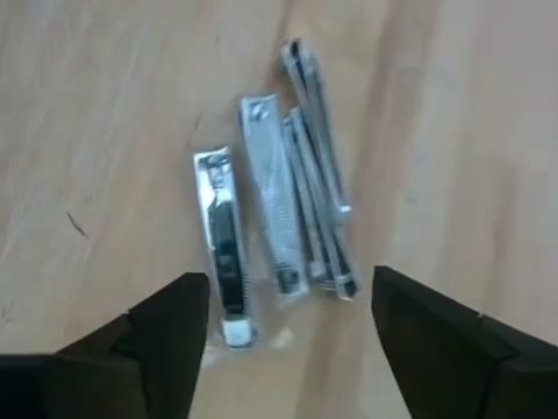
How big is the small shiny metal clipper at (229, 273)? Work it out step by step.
Actual size: about 7.7 cm
Edges: (210, 151), (241, 347)
Apparent size = sqrt((241 - 210)^2 + (347 - 151)^2) = 198 px
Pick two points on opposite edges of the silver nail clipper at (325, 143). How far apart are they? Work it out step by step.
Actual size: about 7.9 cm
Edges: (292, 40), (349, 215)
Apparent size = sqrt((349 - 292)^2 + (215 - 40)^2) = 184 px
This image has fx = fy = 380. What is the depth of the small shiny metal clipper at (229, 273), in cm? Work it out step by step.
Depth = focal length * actual size / apparent size = 380 * 7.7 / 198 = 14.8 cm
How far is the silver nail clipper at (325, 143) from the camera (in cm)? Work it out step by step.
Depth = focal length * actual size / apparent size = 380 * 7.9 / 184 = 16.3 cm
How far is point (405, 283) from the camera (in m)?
0.092
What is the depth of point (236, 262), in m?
0.146
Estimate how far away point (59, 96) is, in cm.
15.8
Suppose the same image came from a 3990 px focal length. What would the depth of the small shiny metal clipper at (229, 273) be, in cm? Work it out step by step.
Depth = focal length * actual size / apparent size = 3990 * 7.7 / 198 = 155.2 cm
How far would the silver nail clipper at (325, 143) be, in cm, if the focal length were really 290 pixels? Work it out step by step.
Depth = focal length * actual size / apparent size = 290 * 7.9 / 184 = 12.5 cm
